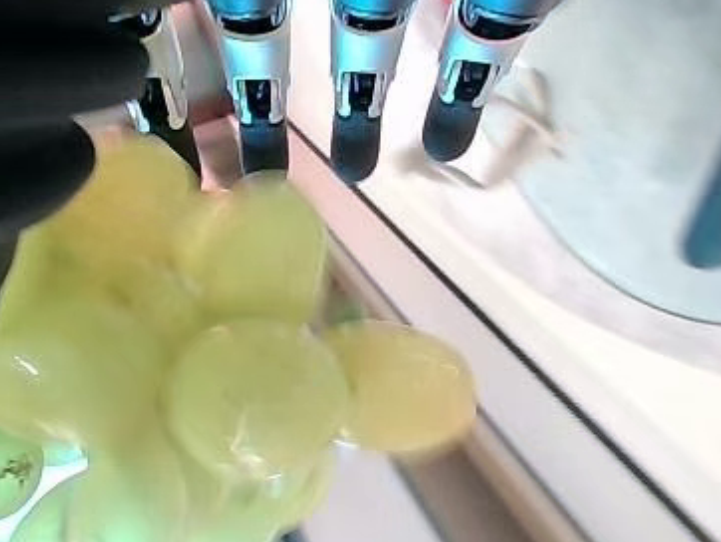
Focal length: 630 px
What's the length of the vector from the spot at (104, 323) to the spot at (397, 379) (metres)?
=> That's roughly 0.050 metres.
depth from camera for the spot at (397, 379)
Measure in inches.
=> Its depth is about 4.3 inches.
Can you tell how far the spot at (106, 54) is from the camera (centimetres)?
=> The depth is 6.3 centimetres.
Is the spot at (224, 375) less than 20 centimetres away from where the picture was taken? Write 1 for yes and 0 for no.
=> 1
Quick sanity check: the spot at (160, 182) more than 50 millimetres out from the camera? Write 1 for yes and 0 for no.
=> 1
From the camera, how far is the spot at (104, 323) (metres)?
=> Around 0.096 metres.
